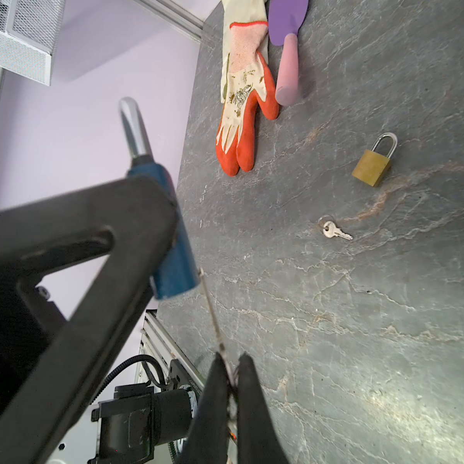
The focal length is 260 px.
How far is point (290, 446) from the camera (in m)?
0.263
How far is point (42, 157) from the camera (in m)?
0.550
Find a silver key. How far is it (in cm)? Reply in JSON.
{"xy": [332, 231], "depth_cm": 25.7}
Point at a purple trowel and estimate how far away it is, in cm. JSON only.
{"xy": [286, 16], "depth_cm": 36.1}
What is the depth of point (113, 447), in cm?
31.1
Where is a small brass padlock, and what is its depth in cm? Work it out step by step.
Location: (374, 163)
Edges: (366, 150), (389, 165)
Span in pixels = √((389 − 366)² + (165 − 150)²) = 27 px
Real span ≈ 2.3 cm
Depth = focal length × real span ÷ span in pixels = 260 × 2.3 ÷ 27 = 22.1 cm
